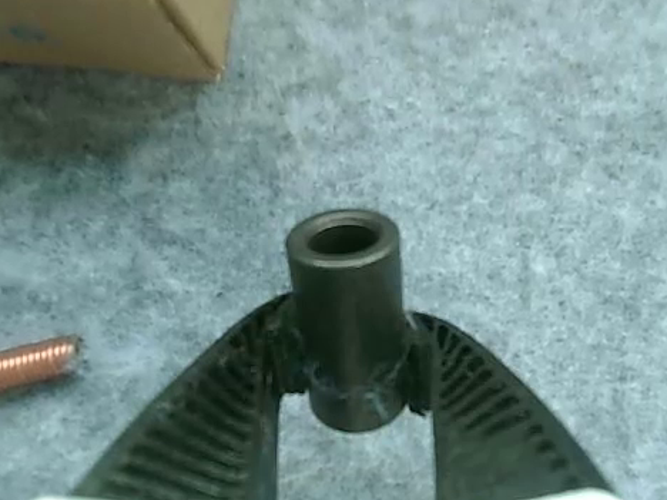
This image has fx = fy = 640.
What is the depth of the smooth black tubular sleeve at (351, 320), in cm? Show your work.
True size ≈ 1.8 cm
Edge pixels: (296, 326), (405, 315)
Apparent size = sqrt((405 - 296)^2 + (326 - 315)^2) = 110 px
Depth = focal length * true size / apparent size = 640 * 1.8 / 110 = 10.5 cm
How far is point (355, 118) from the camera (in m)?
0.171
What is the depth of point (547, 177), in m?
0.169
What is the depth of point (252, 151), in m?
0.170
